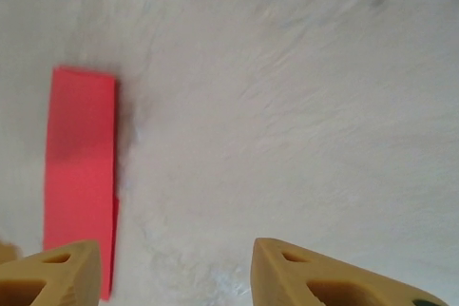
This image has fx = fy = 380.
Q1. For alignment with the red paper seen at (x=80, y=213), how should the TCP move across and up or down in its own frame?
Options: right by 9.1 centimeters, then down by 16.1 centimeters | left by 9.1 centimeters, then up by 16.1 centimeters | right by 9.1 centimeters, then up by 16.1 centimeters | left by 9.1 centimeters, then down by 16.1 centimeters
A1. left by 9.1 centimeters, then down by 16.1 centimeters

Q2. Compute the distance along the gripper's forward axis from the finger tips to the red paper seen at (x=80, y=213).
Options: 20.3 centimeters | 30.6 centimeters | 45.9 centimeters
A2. 20.3 centimeters

